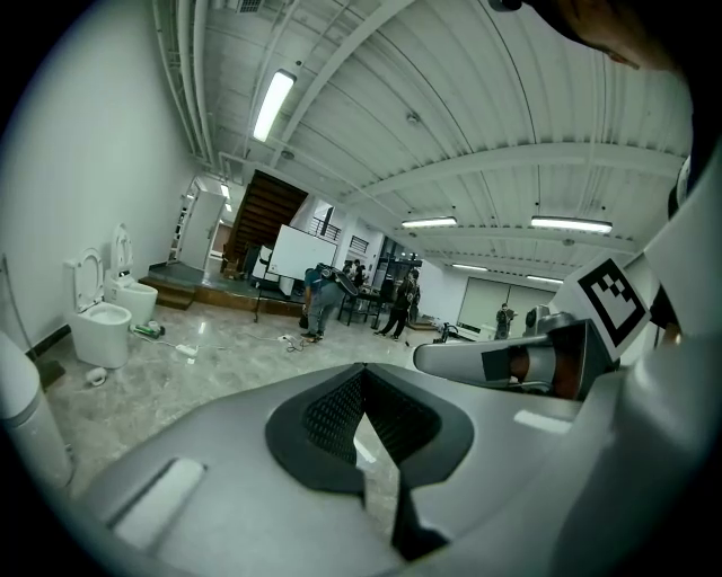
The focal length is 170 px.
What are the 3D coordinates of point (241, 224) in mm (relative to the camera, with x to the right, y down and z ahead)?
(-3291, -1568, 3844)

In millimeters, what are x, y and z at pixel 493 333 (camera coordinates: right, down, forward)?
(4052, 1578, 4462)

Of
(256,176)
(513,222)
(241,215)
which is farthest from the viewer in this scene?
(241,215)

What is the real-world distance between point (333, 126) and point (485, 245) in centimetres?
423.6

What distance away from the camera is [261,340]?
192.9 cm

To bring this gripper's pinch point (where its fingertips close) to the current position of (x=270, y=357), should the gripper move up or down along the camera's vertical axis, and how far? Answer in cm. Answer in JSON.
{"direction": "down", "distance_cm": 78.0}

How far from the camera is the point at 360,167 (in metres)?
2.41

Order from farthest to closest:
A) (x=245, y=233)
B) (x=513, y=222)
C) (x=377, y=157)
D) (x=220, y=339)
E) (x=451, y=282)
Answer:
(x=451, y=282)
(x=245, y=233)
(x=513, y=222)
(x=377, y=157)
(x=220, y=339)

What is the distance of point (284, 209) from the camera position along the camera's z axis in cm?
378.9

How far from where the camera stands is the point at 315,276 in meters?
2.56

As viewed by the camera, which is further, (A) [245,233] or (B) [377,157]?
(A) [245,233]

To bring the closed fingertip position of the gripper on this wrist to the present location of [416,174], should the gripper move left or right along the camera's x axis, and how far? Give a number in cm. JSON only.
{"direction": "right", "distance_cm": 72.7}

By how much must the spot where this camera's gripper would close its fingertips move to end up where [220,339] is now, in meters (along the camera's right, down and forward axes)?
(-1.670, 0.605, 1.447)

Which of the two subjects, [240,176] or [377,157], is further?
[240,176]

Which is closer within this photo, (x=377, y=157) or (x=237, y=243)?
(x=377, y=157)

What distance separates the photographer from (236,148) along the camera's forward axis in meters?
2.08

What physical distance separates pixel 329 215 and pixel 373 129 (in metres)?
3.81

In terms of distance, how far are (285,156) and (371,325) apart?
413.1 centimetres

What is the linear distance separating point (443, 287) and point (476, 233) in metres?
2.77

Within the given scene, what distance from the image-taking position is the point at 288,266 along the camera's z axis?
283.7 centimetres

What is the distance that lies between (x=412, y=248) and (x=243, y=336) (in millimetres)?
4664

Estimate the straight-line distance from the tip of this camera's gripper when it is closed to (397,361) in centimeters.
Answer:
282.5

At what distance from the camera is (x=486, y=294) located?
5.07 meters

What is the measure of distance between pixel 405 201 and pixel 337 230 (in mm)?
2746

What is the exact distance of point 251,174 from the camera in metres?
2.75

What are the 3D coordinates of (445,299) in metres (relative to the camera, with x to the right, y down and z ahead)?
(2.727, 0.551, 5.412)

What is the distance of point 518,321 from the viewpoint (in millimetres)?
4345
